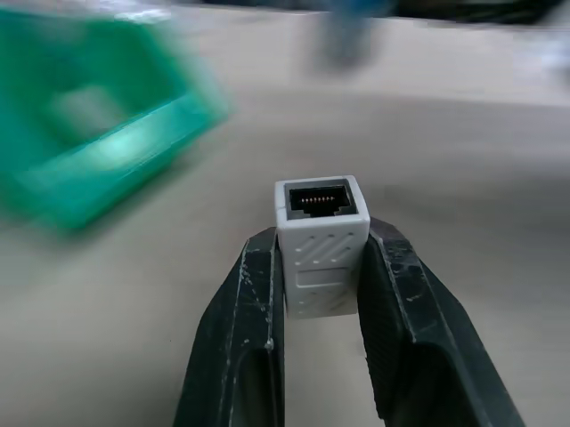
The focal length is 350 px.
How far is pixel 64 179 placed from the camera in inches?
5.86

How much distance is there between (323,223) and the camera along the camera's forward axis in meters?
0.078

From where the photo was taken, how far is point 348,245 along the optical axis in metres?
0.081

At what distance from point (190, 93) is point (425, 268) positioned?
17.8 centimetres

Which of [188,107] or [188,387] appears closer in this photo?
[188,387]

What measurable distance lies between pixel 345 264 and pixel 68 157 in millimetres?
132

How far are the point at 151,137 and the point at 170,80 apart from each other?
4.2cm

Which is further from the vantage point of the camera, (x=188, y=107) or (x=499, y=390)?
(x=188, y=107)

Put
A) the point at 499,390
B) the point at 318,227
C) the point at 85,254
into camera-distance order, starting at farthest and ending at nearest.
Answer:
1. the point at 85,254
2. the point at 318,227
3. the point at 499,390

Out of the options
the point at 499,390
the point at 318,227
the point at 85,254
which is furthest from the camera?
the point at 85,254

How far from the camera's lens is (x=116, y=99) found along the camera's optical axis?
0.220m

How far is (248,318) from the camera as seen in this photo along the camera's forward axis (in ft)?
0.203

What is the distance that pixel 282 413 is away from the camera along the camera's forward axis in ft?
0.217

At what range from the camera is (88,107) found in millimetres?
224

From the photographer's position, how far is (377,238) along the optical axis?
8.0 centimetres

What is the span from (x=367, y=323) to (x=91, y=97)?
0.739 ft

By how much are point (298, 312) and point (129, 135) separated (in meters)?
0.134

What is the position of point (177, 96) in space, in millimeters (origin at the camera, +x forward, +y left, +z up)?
(204, 63, 69)

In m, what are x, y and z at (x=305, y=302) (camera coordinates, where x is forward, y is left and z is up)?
(0.091, -0.005, -0.023)

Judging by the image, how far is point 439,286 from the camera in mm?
66

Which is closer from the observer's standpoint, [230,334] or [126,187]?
[230,334]

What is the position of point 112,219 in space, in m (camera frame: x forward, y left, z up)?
(0.186, 0.092, -0.002)

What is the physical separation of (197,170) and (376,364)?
0.583 feet
